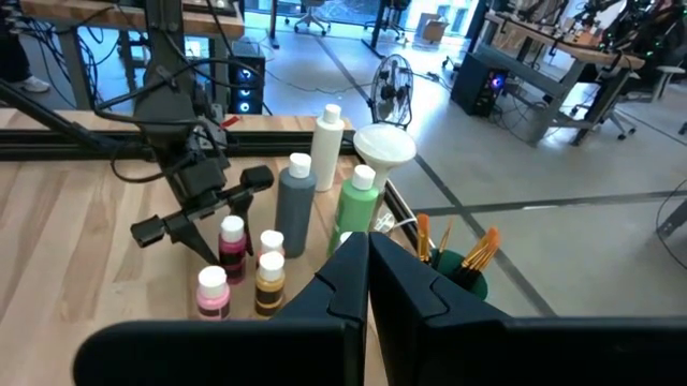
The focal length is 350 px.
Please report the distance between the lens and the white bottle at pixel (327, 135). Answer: Roughly 0.589 m
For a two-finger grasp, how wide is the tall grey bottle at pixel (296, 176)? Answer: Roughly 0.044 m
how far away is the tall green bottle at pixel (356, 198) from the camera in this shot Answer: Roughly 0.445 m
